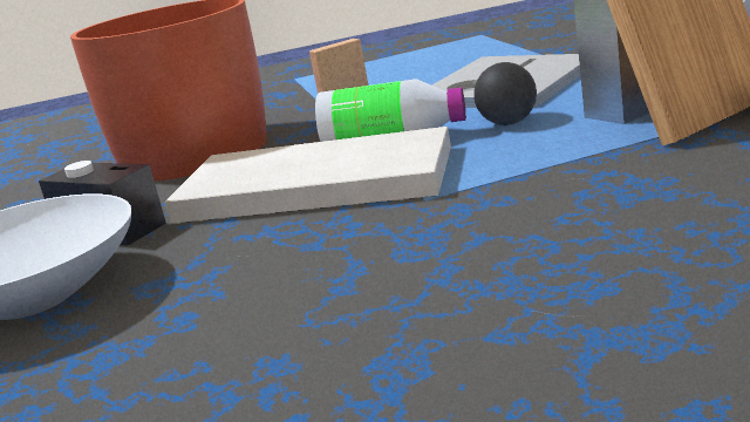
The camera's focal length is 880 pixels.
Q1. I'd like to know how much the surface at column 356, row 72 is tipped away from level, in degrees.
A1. Approximately 90 deg.

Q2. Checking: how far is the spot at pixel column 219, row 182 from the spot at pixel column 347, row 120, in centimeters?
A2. Approximately 13.1 cm.

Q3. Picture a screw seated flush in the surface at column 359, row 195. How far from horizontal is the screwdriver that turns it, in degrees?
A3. Approximately 0 deg.

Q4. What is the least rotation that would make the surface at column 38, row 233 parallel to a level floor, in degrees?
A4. Approximately 41 deg.

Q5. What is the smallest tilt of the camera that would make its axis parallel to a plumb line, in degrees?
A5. Approximately 69 deg.

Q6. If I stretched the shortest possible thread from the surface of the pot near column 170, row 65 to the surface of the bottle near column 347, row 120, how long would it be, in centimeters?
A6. Approximately 7.6 cm.

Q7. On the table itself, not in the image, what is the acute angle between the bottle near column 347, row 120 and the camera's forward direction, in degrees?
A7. Approximately 78 deg.

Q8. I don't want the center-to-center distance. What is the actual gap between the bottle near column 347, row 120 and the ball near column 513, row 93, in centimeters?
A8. Approximately 0.9 cm.

